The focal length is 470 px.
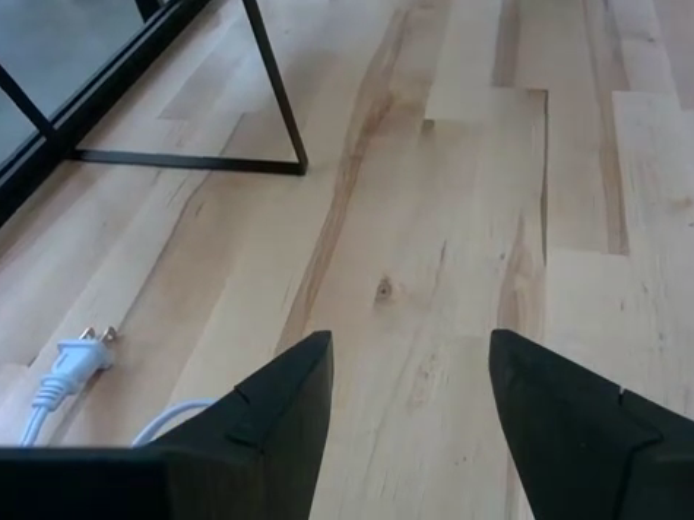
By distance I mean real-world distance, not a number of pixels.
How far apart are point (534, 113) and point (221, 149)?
22.9 cm

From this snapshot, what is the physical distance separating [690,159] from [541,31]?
0.600 ft

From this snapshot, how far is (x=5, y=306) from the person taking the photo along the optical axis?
11.47 inches

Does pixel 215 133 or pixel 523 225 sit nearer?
pixel 523 225

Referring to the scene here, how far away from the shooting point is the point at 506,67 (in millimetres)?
371

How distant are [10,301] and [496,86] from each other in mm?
359

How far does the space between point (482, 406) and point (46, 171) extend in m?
0.352

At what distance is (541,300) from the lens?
0.783ft

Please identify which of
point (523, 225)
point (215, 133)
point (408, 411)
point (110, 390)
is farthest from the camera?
point (215, 133)

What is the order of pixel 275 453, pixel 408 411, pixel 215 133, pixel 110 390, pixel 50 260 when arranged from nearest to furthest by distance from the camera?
pixel 275 453 < pixel 408 411 < pixel 110 390 < pixel 50 260 < pixel 215 133

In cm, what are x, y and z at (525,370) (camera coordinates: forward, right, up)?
(8.5, 3.3, -2.0)

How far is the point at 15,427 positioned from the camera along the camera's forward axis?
239 mm

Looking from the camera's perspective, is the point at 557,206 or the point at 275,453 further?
the point at 557,206

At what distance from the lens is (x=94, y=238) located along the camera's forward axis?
317mm

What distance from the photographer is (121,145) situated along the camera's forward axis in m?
0.380

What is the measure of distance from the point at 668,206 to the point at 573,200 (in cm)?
5.2

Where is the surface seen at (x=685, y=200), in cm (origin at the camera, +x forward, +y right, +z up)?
(26.3, 19.7, 3.4)

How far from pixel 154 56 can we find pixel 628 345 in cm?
46.5

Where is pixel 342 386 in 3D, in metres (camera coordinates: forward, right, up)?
(0.227, -0.002, -0.060)

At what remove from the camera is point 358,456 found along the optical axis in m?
0.205

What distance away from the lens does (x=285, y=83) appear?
1.319 feet

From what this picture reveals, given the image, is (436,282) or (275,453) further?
(436,282)

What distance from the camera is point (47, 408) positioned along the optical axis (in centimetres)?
23.0
